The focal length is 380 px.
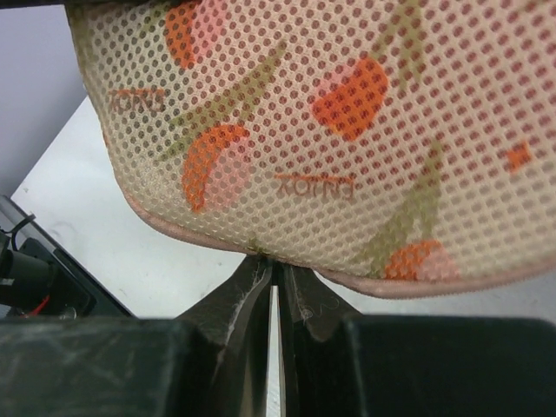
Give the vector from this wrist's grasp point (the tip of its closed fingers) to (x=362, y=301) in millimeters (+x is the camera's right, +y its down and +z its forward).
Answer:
(71, 57, 156)

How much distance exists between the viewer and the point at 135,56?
11.7cm

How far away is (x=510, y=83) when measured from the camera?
0.09 m

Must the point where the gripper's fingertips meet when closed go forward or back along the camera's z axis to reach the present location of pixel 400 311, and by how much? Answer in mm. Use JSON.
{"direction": "forward", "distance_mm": 140}

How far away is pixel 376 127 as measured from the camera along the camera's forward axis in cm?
10.1

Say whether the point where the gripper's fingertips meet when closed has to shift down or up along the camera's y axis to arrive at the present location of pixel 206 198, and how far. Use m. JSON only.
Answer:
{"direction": "up", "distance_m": 0.021}

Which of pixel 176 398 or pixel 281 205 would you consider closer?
pixel 176 398

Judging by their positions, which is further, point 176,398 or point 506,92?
point 506,92

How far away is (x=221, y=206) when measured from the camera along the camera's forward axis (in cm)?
11.9

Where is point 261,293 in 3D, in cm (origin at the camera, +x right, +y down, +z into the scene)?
(-0.4, 2.2, 9.6)

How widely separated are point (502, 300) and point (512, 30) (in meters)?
0.23

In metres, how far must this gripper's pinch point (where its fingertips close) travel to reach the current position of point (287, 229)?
0.03

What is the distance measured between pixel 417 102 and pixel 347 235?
1.69 inches

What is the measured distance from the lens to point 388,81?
0.10m

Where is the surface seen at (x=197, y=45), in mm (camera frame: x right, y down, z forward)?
(-24, -48, 110)

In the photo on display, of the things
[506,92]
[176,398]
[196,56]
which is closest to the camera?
[176,398]

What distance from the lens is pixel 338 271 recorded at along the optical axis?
0.388 feet

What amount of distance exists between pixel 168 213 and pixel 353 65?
0.07 m

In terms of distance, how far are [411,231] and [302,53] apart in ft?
0.19

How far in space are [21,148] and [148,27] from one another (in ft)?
2.33

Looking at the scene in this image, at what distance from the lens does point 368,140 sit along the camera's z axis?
0.337ft

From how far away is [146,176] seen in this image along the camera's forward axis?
12.4cm

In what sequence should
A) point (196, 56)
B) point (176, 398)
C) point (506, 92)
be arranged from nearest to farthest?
point (176, 398)
point (506, 92)
point (196, 56)

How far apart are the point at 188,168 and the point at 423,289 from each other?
0.262ft

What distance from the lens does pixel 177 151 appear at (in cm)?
11.8

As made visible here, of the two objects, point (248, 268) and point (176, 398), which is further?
point (248, 268)

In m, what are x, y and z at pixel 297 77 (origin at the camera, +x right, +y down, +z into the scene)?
(0.005, -0.036, 0.104)
